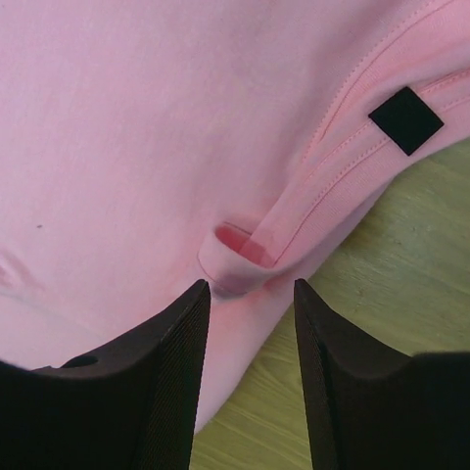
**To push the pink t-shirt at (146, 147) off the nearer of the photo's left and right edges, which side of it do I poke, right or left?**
right

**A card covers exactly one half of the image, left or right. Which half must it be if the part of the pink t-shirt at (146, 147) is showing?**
right

